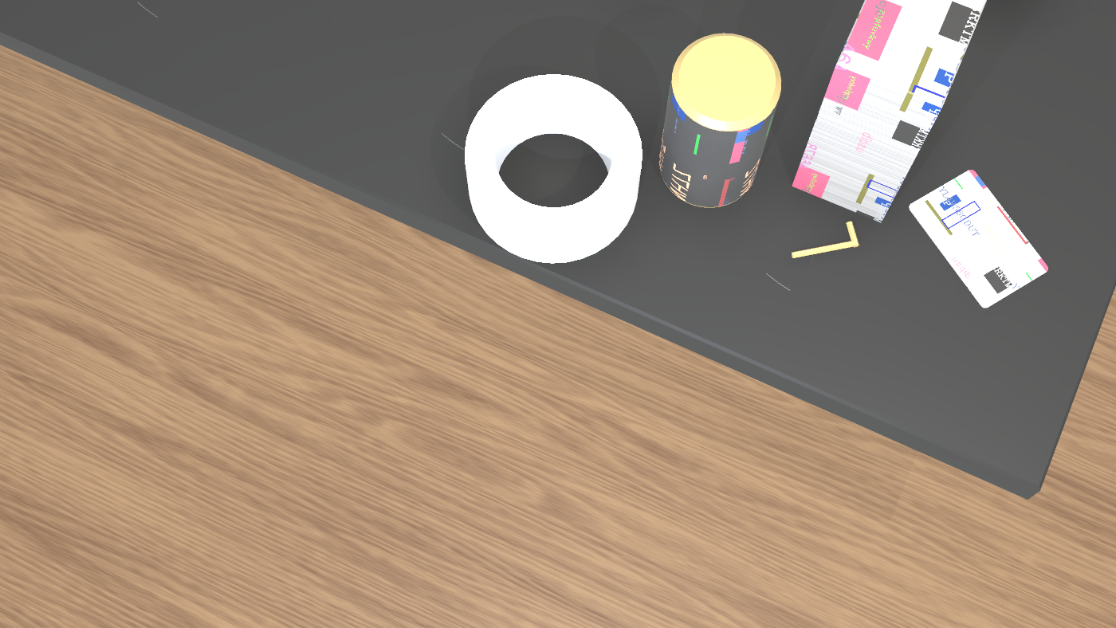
What's the range from the camera to the card @ <978, 238> in inches? Roughly is fine. Spell it out. -> thirty-nine inches
how far is the box @ <885, 100> from the hex key @ <831, 247> in real life
Use inches. Roughly is fine. Spell it out. -> six inches
Find the depth of the hex key @ <831, 247>. Use inches. Roughly is fine. Spell it out. -> thirty-nine inches
The surface at <741, 93> nearer to the lens than the surface at <670, 467>? Reply YES or NO. -> YES
How far away does the can @ <717, 119> sit from the point where this was shot in inches? Roughly is fine. Spell it out. -> thirty-five inches
Say the depth of the box @ <885, 100>. Use inches. Roughly is fine. Spell it out. -> thirty-four inches
